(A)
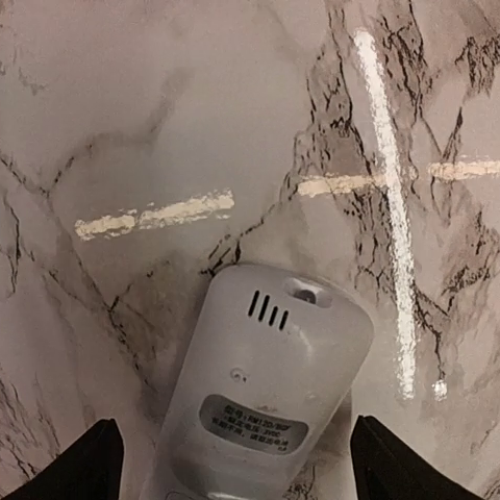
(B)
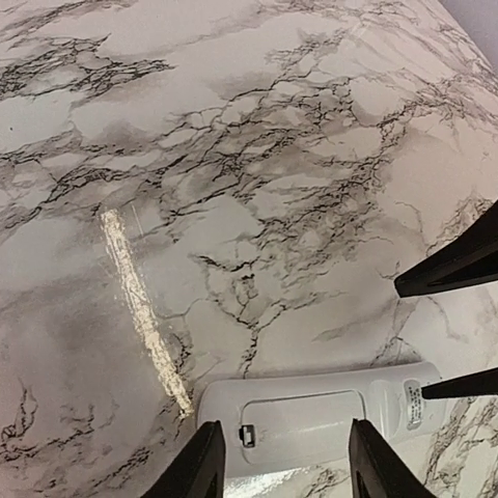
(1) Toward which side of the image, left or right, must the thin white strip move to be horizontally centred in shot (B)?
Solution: right
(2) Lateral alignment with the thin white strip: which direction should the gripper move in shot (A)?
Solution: right
